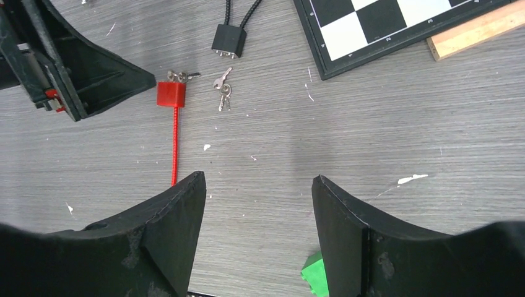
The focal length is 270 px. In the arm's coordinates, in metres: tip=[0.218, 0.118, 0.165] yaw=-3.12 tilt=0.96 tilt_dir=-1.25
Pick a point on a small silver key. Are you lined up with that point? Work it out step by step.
Small silver key: pixel (219, 81)
Going straight down, the gripper lands at: (315, 167)
Offset right in the picture: about -0.118 m
Offset up in the picture: about 0.103 m
Picture right, in the arm's axes = (cos(yaw), sin(yaw)) = (cos(-3.12), sin(-3.12)) = (-1.000, -0.022)
Picture up, in the arm's axes = (-sin(yaw), cos(yaw)) = (0.022, -1.000)
Move = offset right * picture right + offset up * picture up = -0.118 * (-1.000, -0.022) + 0.103 * (0.022, -1.000) = (0.120, -0.100) m
Target = tip + move = (0.218, 0.118) + (0.120, -0.100) = (0.338, 0.018) m
Length of the move = sqrt(0.120^2 + (-0.100)^2) = 0.156 m
Lined up (within 0.02 m)? 0.156 >= 0.02, so no
